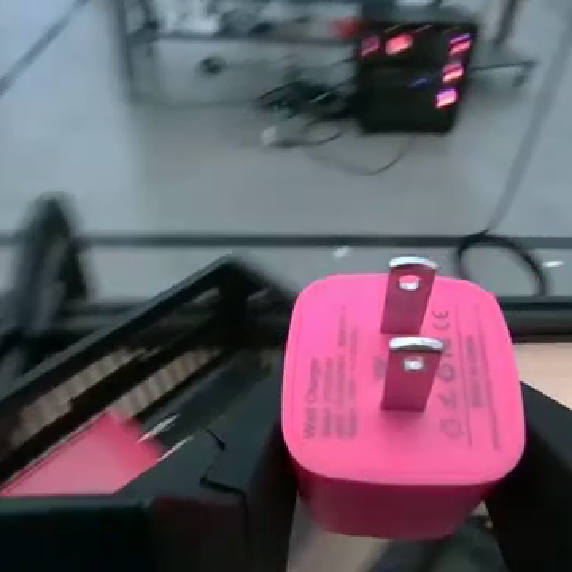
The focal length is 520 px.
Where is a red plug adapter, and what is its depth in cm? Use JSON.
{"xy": [402, 442], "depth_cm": 7.0}
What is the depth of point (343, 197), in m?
1.90
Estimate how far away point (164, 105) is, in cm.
231.8
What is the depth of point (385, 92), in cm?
219.0
